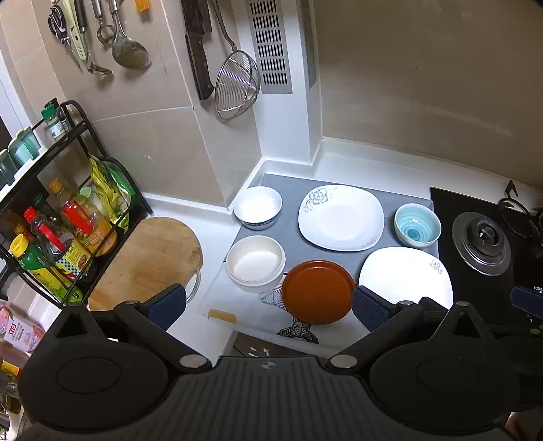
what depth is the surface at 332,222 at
about 61 centimeters

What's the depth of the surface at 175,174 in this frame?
about 59 centimeters

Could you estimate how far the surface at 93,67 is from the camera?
about 35 centimeters

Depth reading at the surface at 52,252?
about 44 centimeters

